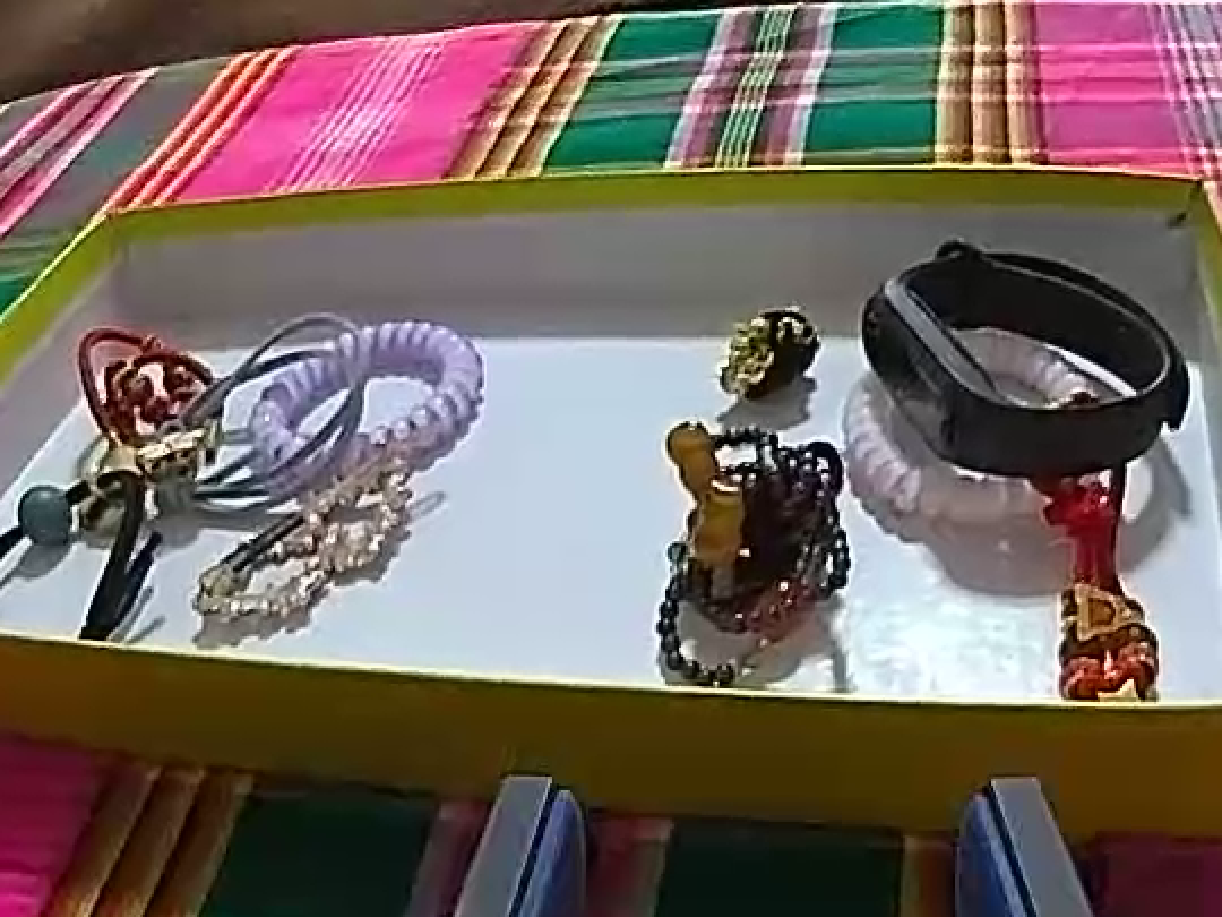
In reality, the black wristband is 2.5 inches wide.
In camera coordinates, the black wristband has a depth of 10.3 inches.
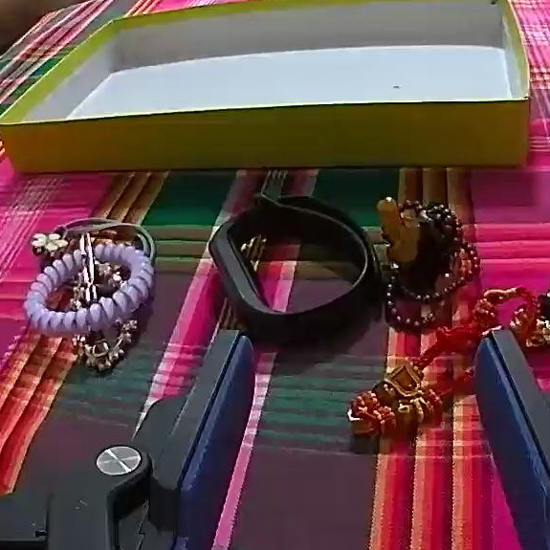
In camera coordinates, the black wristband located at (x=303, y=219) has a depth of 8.8 inches.
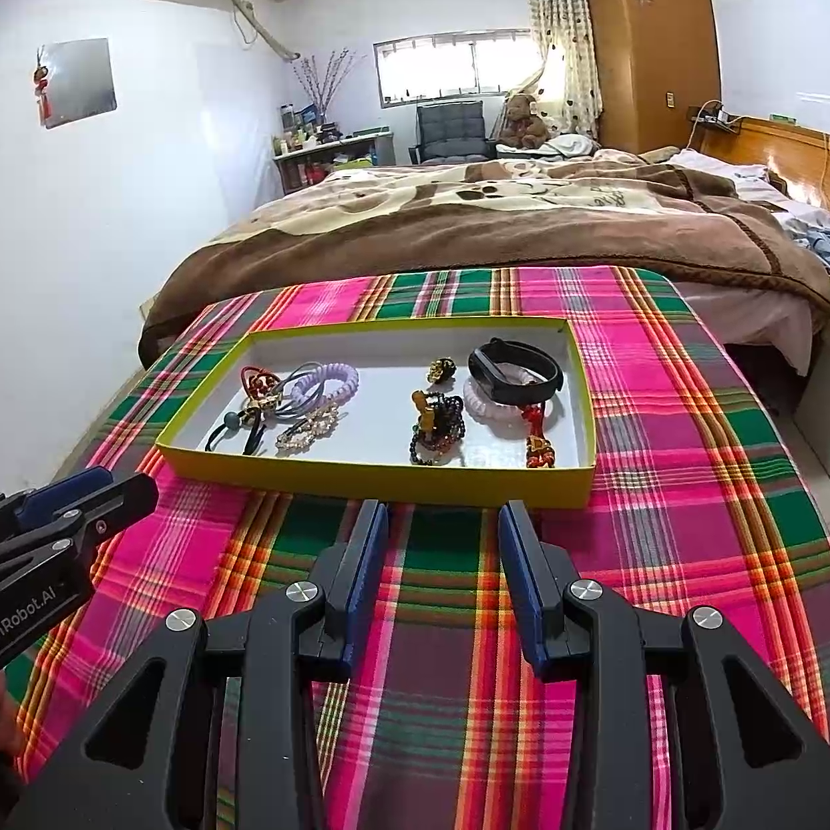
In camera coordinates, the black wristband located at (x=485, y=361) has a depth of 10.4 inches.
